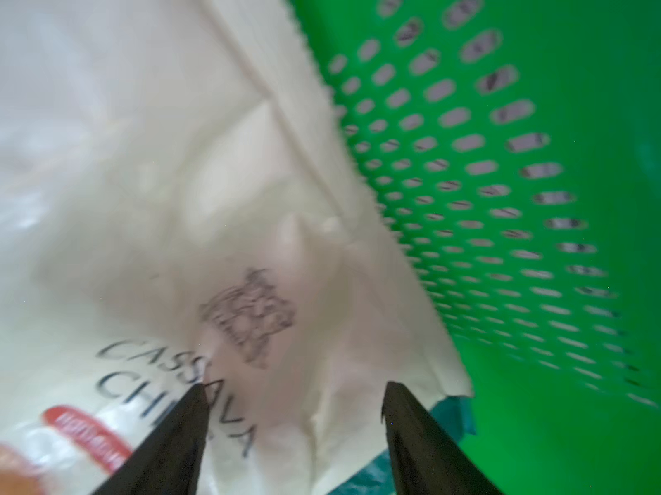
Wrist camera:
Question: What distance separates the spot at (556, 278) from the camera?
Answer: about 8.9 cm

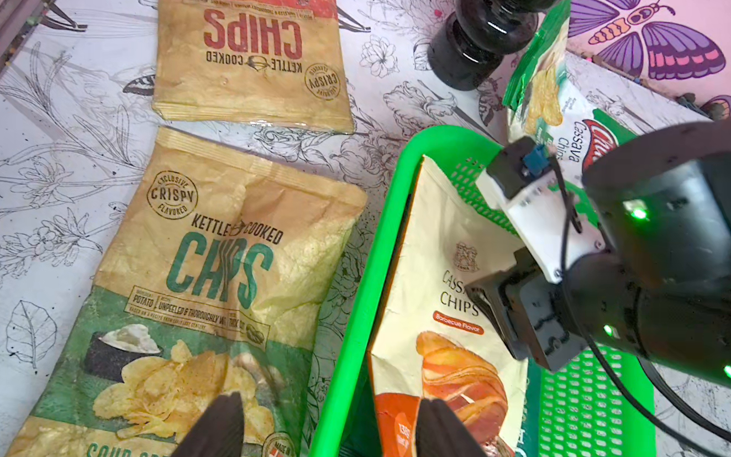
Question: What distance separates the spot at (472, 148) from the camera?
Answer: about 35.7 cm

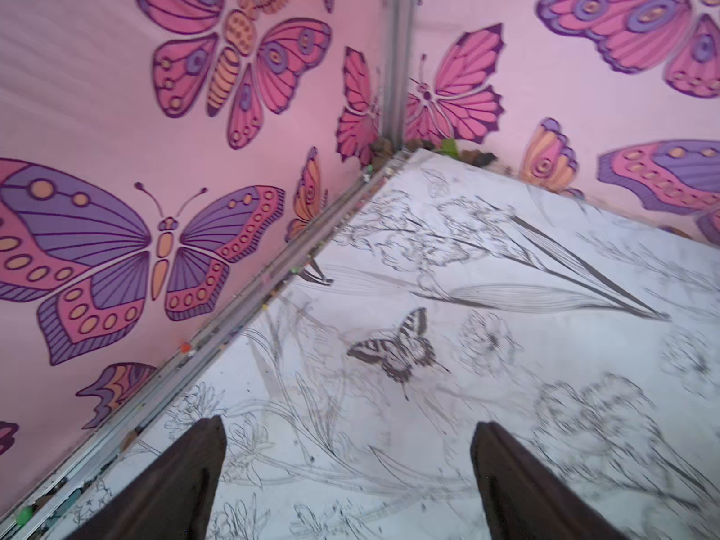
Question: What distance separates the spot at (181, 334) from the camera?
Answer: about 32.7 cm

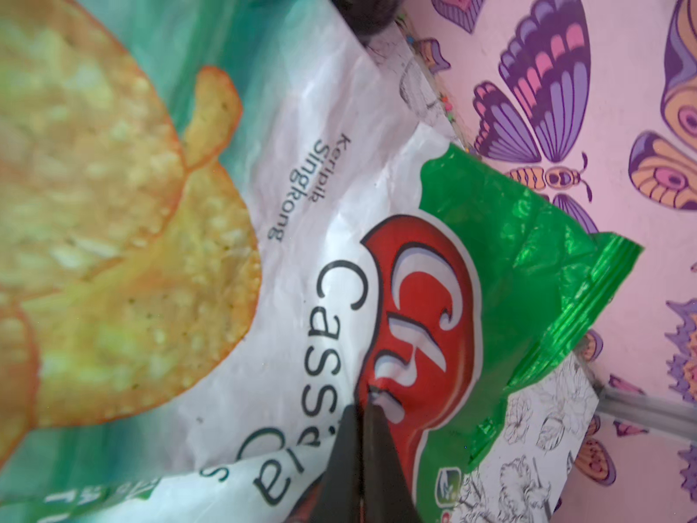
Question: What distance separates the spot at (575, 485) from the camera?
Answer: about 45.2 cm

